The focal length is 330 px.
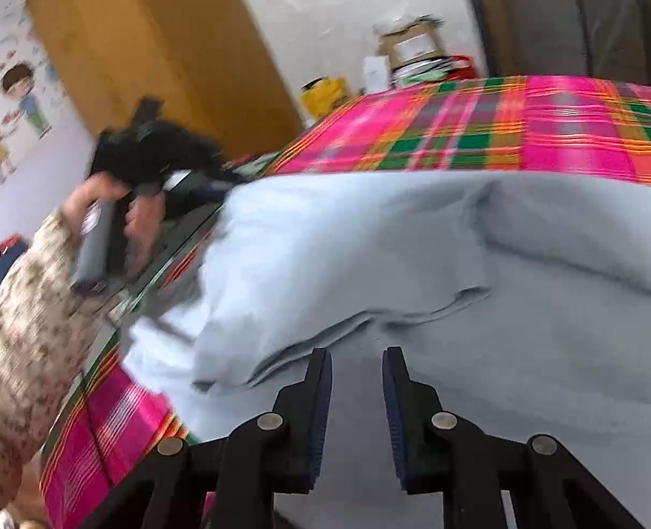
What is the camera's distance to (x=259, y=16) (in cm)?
116.7

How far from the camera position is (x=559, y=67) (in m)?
1.018

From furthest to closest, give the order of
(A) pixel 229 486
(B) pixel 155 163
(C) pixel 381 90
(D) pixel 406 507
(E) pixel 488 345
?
(C) pixel 381 90
(B) pixel 155 163
(E) pixel 488 345
(D) pixel 406 507
(A) pixel 229 486

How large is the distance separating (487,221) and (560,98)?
0.909ft

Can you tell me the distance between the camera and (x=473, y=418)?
4.73 inches

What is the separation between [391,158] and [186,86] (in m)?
0.958

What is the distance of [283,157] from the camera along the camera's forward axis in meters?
0.465

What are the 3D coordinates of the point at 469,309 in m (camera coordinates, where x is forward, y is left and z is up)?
(0.160, -0.074, -0.023)

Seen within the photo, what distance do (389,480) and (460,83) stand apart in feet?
1.714

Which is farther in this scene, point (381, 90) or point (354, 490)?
point (381, 90)

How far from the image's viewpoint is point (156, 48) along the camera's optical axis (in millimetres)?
825

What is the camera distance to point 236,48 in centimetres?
110.6

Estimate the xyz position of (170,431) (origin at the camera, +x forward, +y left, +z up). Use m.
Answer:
(0.186, 0.107, -0.111)

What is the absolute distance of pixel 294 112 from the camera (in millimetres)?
1457

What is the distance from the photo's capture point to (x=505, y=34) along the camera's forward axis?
0.862 metres

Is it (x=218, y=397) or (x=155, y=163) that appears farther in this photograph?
(x=155, y=163)

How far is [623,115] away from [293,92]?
4.750ft

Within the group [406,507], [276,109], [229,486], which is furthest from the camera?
[276,109]

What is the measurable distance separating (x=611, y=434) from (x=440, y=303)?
0.110 meters

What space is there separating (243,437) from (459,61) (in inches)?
49.73

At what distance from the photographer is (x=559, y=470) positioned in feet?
0.158

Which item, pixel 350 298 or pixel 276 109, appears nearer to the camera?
pixel 350 298

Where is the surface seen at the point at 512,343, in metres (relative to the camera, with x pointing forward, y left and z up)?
(0.135, -0.088, -0.038)
